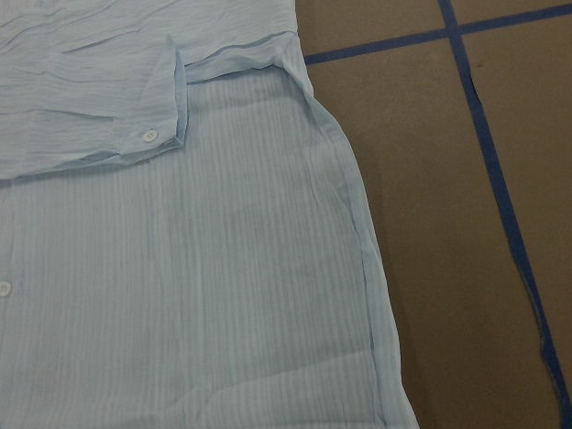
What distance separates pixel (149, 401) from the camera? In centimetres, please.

29.0 centimetres

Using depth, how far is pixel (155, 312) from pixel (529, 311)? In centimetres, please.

25.5 centimetres

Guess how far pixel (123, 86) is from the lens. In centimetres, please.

38.2 centimetres

